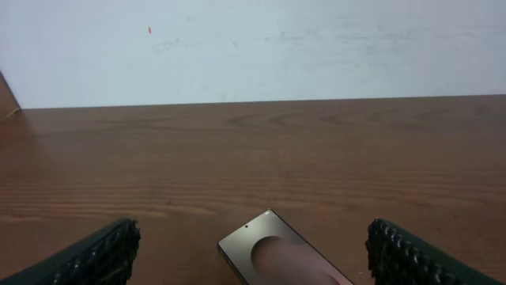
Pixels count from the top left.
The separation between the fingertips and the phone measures eighteen centimetres.
